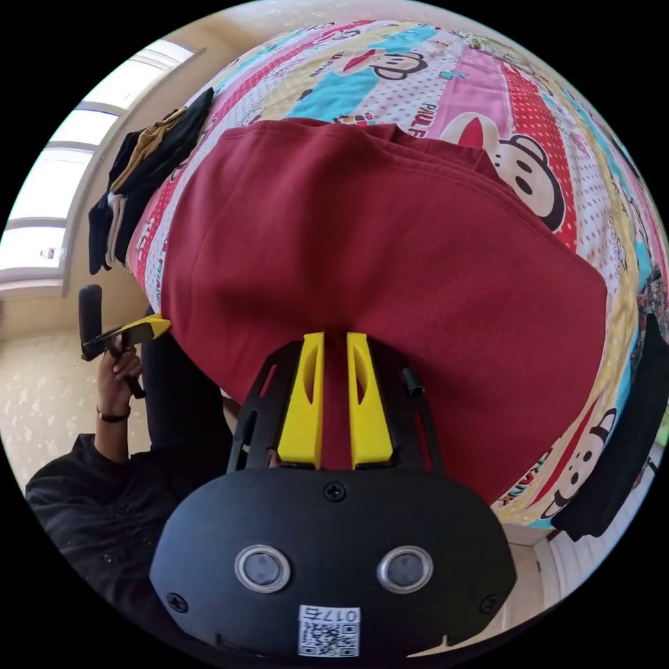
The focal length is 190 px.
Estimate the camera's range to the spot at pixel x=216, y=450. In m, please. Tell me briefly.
In this image, the depth of the spot at pixel x=216, y=450 is roughly 0.325m.

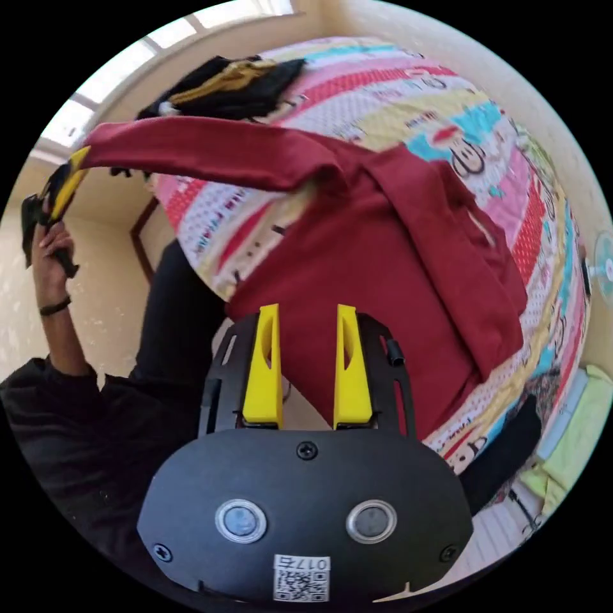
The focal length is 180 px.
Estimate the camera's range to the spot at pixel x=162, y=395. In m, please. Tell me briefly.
In this image, the depth of the spot at pixel x=162, y=395 is roughly 0.286m.

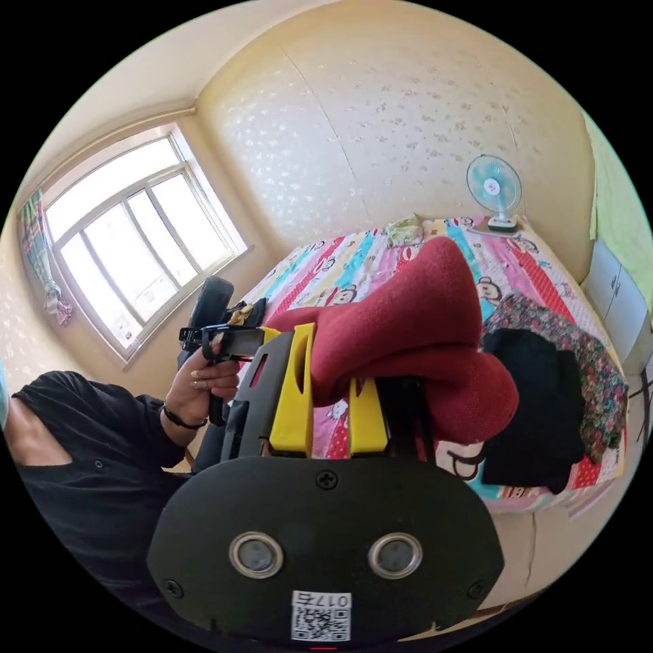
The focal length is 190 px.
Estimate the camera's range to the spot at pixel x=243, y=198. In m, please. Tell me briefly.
In this image, the depth of the spot at pixel x=243, y=198 is roughly 1.815m.

